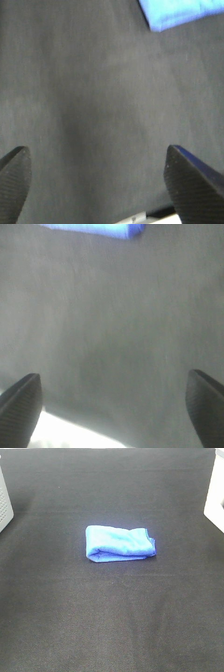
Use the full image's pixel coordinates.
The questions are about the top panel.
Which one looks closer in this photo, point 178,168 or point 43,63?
point 178,168

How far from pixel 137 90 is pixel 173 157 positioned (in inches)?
12.99

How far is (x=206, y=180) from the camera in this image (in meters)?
0.087

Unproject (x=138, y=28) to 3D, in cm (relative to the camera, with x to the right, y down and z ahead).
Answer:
(5.1, -16.1, 44.2)

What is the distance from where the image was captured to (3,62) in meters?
0.398

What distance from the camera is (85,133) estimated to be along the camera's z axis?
16.33 inches

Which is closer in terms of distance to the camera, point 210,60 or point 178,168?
point 178,168

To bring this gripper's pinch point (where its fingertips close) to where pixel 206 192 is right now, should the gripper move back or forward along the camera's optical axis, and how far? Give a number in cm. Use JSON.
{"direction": "back", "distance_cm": 3.6}

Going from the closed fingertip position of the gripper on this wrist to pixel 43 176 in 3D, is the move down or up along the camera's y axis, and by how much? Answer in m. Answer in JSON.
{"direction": "down", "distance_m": 0.086}

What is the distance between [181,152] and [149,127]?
32.6 cm

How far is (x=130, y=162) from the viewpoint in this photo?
42.5 cm

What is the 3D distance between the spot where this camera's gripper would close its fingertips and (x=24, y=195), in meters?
0.039

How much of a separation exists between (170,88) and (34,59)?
10.22 inches

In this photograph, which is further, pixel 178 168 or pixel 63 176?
pixel 63 176

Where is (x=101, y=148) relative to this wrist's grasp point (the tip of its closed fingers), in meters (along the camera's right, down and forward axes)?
(-0.012, 0.040, 0.296)

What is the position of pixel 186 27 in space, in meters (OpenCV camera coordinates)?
(0.145, -0.165, 0.458)

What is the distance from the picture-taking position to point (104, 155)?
16.46 inches

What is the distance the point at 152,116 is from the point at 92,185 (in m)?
0.166

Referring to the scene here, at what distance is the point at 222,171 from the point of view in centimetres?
45.1

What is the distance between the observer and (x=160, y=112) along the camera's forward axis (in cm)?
44.0

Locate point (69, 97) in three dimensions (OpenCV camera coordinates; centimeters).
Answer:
(-7.7, -2.6, 41.4)

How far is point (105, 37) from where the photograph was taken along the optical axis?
431 millimetres

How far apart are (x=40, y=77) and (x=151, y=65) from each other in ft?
0.685

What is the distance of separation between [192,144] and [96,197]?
200mm

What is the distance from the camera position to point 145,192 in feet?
1.396
